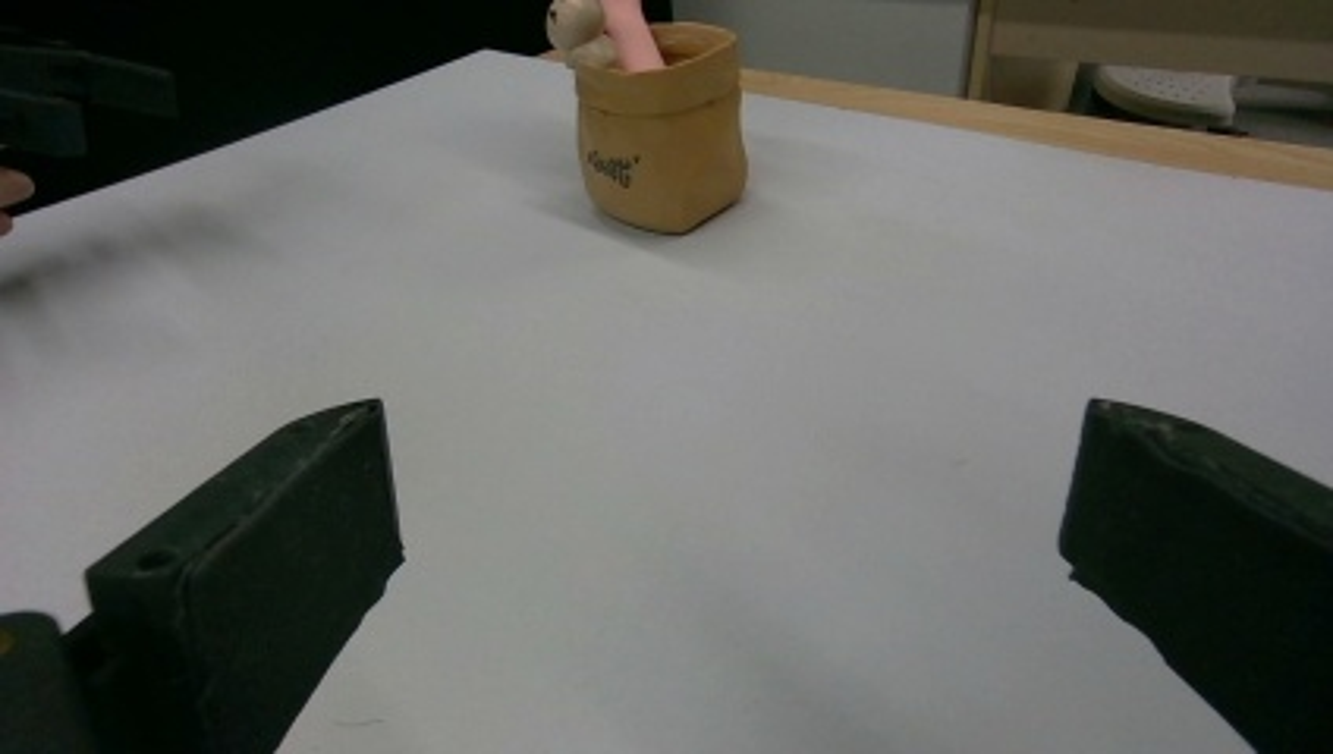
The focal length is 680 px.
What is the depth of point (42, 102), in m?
0.29
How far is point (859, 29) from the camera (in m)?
1.37
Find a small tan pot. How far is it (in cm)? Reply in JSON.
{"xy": [658, 117], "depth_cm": 29.0}
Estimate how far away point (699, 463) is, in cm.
21.5
